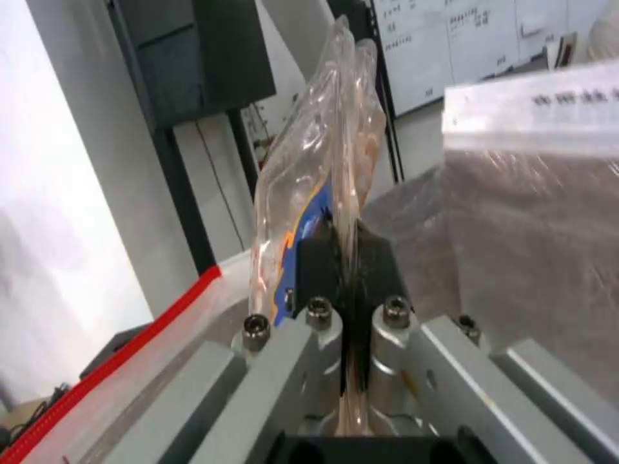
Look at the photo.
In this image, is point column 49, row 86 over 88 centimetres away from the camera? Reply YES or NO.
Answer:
NO
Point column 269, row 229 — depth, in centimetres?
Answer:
about 15.0 centimetres
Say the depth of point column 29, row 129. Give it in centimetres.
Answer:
about 68.3 centimetres
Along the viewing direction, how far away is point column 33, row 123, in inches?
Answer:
about 26.7 inches
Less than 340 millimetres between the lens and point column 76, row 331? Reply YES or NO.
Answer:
NO
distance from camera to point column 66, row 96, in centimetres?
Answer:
about 65.6 centimetres
